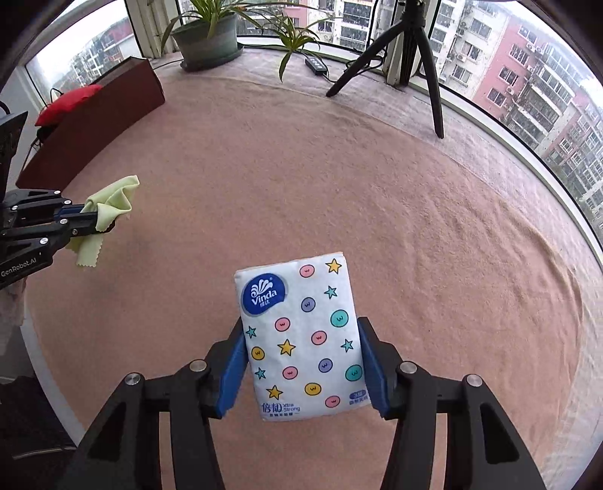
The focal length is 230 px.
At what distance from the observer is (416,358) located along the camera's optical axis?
163 mm

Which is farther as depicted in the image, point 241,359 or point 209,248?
point 209,248

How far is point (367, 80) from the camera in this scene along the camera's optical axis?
311 millimetres

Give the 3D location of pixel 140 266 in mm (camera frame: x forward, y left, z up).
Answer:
(189, 159, -4)

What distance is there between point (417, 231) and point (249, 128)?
0.745 ft

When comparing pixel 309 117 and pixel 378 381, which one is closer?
pixel 378 381

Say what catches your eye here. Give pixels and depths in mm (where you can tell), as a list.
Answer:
- white Vinda tissue pack [302,339]: 95 mm
- power strip [316,65]: 308 mm
- dark red box [94,117]

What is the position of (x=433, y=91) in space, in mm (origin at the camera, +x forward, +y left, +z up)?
(209, -174, 227)

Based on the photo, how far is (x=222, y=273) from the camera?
0.615 ft

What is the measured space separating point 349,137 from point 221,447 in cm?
34.0

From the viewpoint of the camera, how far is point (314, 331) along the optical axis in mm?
96

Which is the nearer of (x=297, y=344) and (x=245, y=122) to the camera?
(x=297, y=344)

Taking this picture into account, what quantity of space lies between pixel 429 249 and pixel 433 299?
0.048 m

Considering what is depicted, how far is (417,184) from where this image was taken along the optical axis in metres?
0.222

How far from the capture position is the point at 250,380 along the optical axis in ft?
0.520

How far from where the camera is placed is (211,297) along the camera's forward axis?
18.0 centimetres

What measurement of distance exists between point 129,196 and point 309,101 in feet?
0.856

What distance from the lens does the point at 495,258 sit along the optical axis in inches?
7.63
